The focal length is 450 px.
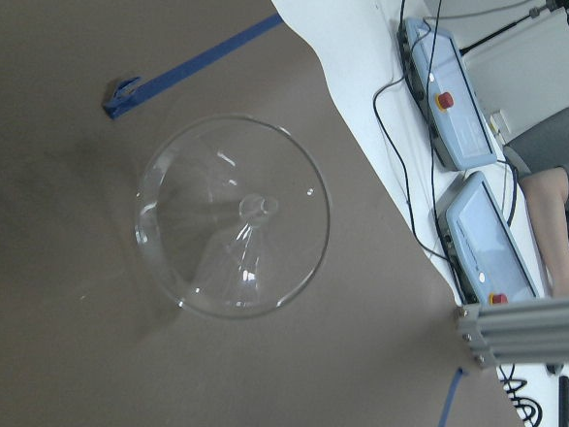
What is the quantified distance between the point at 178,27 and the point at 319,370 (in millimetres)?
263

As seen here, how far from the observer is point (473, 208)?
26.50 inches

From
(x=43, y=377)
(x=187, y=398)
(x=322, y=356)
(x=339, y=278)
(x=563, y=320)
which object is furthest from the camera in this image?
(x=563, y=320)

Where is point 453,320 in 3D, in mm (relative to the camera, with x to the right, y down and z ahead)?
(182, 116, 487)

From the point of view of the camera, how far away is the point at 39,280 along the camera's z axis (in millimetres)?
214

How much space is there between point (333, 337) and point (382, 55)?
1.561 feet

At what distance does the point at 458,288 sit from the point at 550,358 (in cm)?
17.1

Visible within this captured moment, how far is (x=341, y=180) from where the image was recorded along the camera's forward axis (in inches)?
15.43

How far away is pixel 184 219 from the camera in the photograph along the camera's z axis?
0.917 feet

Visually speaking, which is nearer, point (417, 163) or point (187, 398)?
point (187, 398)

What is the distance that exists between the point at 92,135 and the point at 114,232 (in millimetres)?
56

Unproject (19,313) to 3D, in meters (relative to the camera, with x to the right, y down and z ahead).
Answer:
(-0.122, 0.046, 0.205)

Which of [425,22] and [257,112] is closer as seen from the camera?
[257,112]

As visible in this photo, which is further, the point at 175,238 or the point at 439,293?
the point at 439,293

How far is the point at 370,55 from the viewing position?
2.132ft

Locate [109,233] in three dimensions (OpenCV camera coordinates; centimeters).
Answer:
(-9.6, 1.1, 24.4)

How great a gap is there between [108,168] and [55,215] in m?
0.041

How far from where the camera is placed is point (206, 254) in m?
0.284

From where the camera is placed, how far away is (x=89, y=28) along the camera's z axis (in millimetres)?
267

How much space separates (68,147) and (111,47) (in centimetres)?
7.5

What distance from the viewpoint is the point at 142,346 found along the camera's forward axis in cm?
24.1

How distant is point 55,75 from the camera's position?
24.5 cm

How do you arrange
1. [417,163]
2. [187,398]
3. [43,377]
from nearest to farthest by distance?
[43,377] → [187,398] → [417,163]
